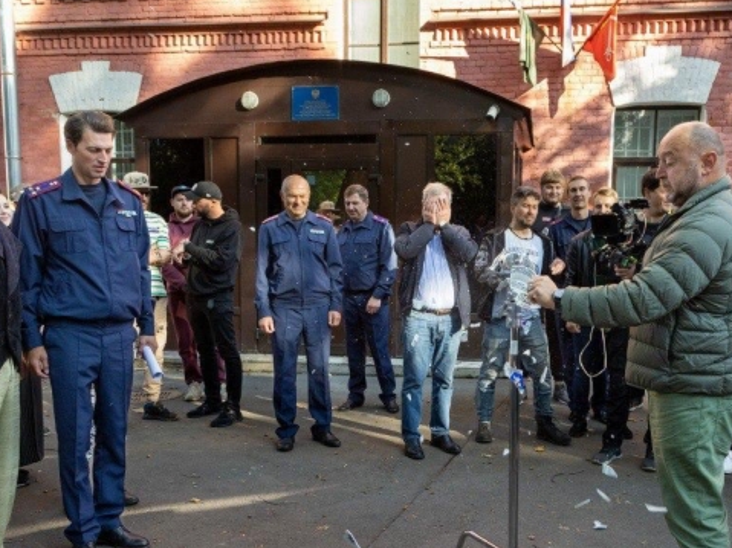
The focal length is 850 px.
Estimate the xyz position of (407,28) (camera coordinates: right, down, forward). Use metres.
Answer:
(0.58, -3.35, 11.77)

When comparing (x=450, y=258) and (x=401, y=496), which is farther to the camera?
(x=450, y=258)

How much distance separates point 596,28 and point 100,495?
8312 millimetres

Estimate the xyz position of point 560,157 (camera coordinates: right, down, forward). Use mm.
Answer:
(2508, -1495, 10891)

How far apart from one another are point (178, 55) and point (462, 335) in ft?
24.2

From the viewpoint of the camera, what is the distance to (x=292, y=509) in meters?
5.01

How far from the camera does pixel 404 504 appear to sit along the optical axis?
5048 millimetres

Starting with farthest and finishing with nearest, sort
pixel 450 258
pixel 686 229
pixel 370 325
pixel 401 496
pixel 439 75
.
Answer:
pixel 439 75, pixel 370 325, pixel 450 258, pixel 401 496, pixel 686 229

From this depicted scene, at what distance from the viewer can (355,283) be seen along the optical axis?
7847 mm

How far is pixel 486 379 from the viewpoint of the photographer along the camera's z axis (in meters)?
6.37

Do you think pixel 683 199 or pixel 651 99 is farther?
pixel 651 99

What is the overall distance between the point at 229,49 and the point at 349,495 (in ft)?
27.1

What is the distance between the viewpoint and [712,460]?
311 centimetres

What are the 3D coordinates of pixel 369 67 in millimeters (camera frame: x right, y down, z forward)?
(44, -2264, 9494)

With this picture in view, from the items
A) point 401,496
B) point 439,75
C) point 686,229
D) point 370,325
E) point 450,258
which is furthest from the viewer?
point 439,75

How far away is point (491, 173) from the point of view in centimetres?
940

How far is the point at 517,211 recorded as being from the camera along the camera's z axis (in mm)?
6341

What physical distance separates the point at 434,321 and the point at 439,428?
0.80 meters

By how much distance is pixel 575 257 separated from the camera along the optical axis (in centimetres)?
642

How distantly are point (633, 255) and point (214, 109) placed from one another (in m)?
6.13

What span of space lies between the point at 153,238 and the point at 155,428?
165cm

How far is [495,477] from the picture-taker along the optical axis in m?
5.54
